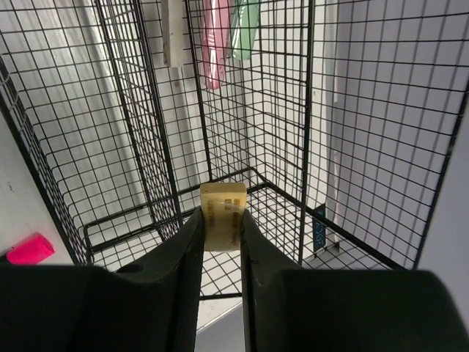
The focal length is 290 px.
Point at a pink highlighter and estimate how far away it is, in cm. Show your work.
Position in the image: (214, 53)
Endpoints: (202, 44), (227, 44)
Apparent size = 227 - 202 = 25 px
Physical size ≈ 2.3 cm
Depth = focal length · physical size / apparent size = 290 · 2.3 / 25 = 26.7 cm
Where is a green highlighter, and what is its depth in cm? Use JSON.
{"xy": [245, 23], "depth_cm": 27.2}
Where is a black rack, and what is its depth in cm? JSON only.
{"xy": [105, 98], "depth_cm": 27.5}
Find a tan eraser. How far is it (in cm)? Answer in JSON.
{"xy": [222, 199], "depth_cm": 13.2}
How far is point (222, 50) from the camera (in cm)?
26.5
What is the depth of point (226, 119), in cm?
34.9
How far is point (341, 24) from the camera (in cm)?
38.6
